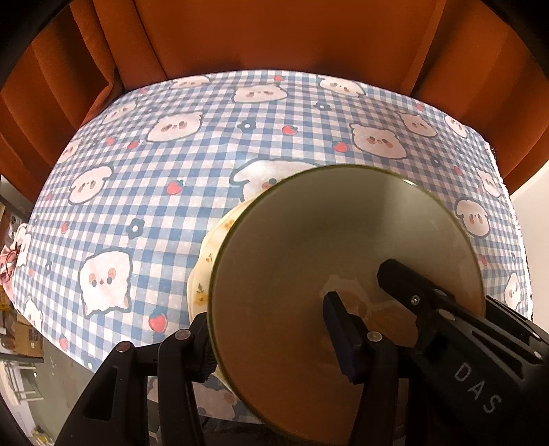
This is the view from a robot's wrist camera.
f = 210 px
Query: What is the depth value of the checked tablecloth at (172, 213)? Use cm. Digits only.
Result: 22
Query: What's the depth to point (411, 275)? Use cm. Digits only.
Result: 9
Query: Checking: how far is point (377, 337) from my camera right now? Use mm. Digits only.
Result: 74
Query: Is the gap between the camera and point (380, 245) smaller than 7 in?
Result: yes
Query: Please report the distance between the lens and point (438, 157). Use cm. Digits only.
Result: 29
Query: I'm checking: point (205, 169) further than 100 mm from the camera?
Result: yes
